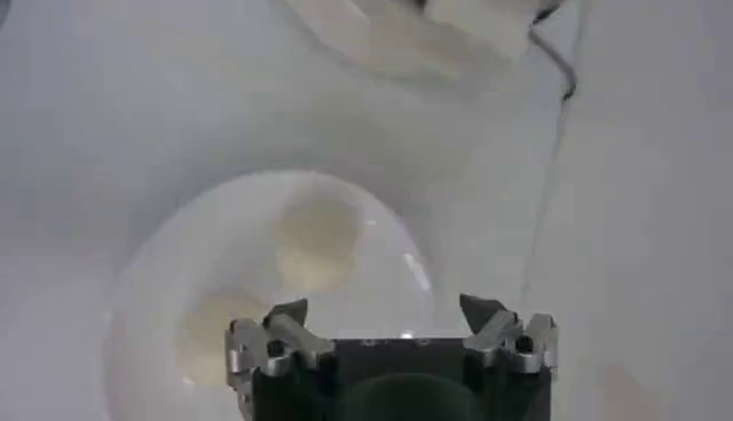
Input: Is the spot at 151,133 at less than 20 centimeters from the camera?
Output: No.
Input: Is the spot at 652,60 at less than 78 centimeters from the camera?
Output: Yes.
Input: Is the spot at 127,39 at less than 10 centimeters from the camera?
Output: No.
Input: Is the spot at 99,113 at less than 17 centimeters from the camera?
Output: No.
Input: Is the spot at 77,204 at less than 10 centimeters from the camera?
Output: No.
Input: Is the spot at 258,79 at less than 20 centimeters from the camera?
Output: No.
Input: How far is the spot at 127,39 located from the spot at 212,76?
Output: About 7.0 centimeters.
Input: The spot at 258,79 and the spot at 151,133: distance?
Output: About 10.9 centimeters.
